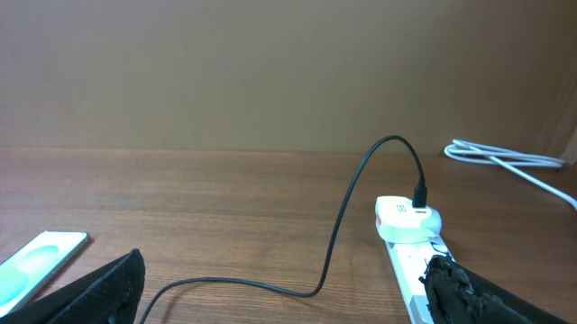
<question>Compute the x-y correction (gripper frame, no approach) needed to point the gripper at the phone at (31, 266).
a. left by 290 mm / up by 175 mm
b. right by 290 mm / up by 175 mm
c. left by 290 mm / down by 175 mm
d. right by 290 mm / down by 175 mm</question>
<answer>c</answer>
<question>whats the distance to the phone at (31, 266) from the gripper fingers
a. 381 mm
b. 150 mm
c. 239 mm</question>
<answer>a</answer>
